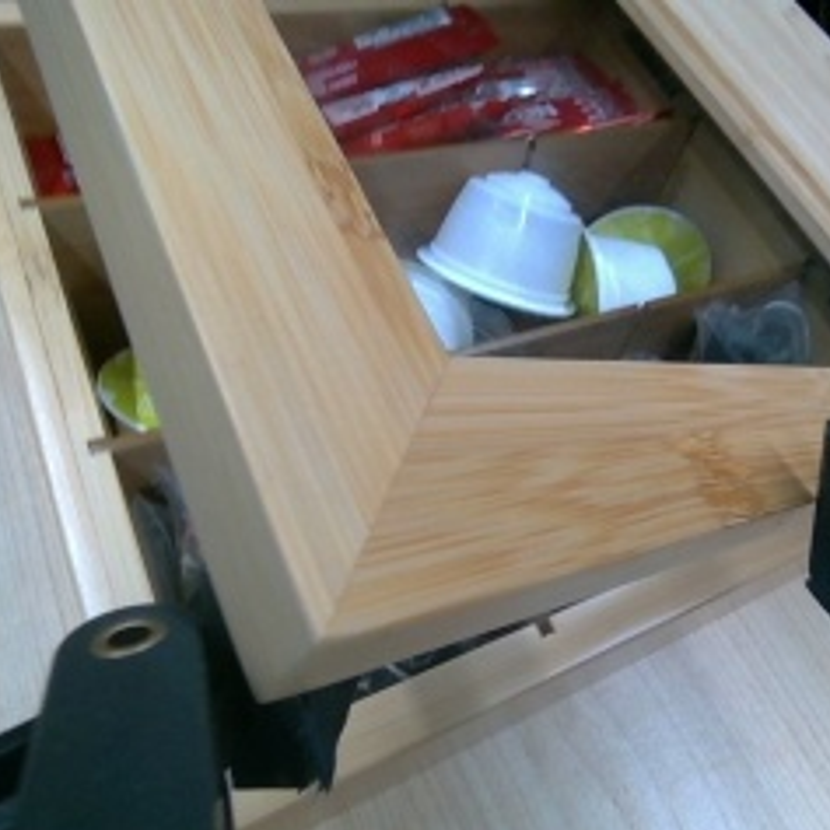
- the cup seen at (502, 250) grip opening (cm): 4.0
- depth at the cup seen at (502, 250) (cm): 22.1
